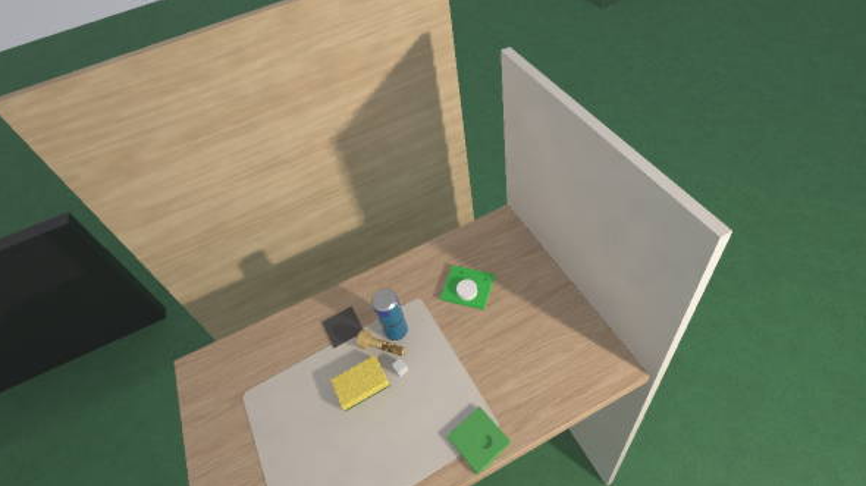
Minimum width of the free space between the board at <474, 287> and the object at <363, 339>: 14.0 centimeters
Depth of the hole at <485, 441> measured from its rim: 0.5 centimeters
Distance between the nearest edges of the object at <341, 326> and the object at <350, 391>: 7.4 centimeters
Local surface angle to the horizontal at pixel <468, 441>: 0 degrees
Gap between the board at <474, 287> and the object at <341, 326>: 18.2 centimeters
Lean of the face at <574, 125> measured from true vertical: 1 degree
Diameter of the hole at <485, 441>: 2.5 centimeters
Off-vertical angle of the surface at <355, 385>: 90 degrees
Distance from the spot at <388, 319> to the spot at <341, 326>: 16.5 centimeters
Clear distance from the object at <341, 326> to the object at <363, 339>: 1.4 centimeters
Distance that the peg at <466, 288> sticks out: 1.4 centimeters
